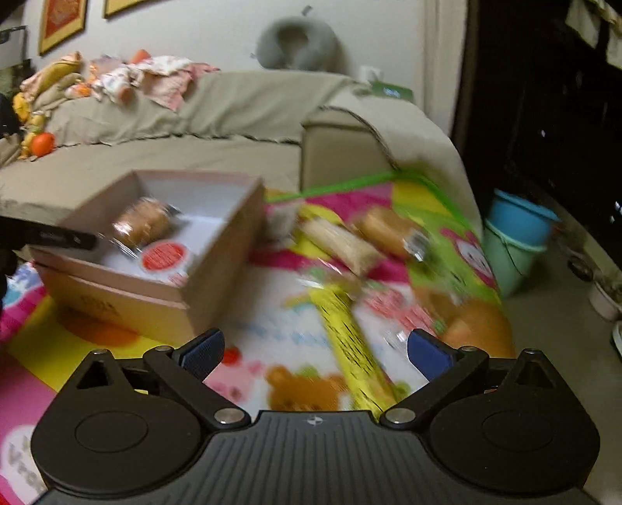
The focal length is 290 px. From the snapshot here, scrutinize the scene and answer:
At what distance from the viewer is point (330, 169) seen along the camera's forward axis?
1.457 feet

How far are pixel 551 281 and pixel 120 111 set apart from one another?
2.429 metres

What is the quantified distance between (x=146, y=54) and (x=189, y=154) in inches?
36.23

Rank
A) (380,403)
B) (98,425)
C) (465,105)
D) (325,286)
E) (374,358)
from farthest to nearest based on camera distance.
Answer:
(465,105), (325,286), (374,358), (380,403), (98,425)

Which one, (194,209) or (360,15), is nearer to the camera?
(194,209)

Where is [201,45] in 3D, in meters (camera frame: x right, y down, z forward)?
(-0.536, -1.016, 1.008)

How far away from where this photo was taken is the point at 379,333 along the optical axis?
0.237 m

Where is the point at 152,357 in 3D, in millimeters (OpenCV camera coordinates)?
(-51, 30, 78)

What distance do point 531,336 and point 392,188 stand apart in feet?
3.333

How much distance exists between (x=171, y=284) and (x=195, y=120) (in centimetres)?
110.4

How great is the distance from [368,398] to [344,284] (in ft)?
0.392

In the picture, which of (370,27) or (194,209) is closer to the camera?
(194,209)

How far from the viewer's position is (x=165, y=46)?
1.018m

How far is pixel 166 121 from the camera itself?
1019 millimetres

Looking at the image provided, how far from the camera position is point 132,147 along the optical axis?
909 millimetres

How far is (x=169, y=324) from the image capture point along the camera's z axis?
0.184 m

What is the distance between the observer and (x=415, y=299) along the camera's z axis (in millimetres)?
271

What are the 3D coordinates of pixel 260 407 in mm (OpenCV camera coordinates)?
(-37, 99, 176)

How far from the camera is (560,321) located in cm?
99.7

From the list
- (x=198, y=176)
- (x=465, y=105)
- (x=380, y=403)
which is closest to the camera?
(x=380, y=403)

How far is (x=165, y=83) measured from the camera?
3.047 feet

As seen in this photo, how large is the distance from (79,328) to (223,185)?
0.228 m

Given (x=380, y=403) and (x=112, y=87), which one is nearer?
(x=380, y=403)
